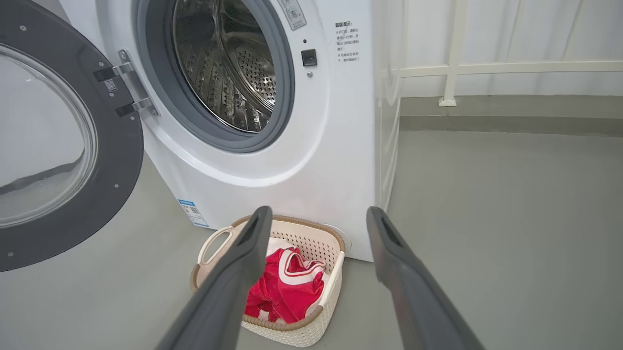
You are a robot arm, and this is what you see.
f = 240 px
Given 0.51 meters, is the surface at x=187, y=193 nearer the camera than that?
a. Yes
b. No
b
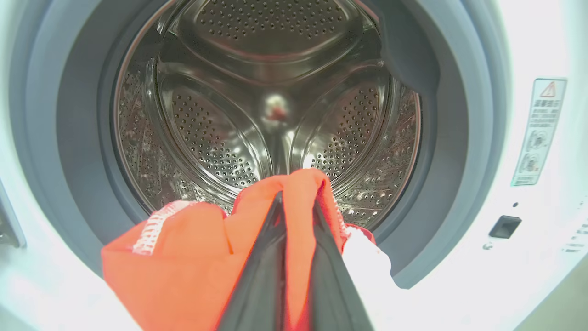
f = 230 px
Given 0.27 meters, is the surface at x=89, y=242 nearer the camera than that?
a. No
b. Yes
b
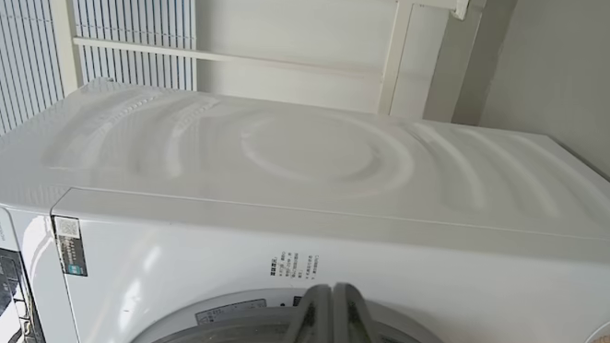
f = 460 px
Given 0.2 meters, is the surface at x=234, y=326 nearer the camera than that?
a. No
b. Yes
a
